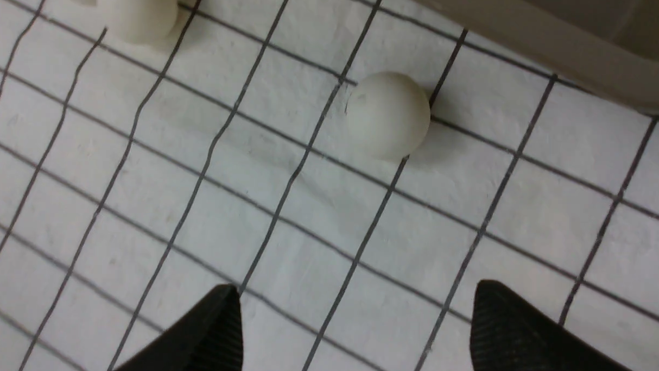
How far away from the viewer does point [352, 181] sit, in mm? 258 millimetres
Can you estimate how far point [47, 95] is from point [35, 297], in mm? 121 millimetres
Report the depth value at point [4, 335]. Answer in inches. 11.5 inches
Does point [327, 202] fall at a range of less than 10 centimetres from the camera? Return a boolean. false
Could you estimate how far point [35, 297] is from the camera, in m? 0.290 metres
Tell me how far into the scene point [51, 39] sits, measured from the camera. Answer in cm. 30.8 centimetres
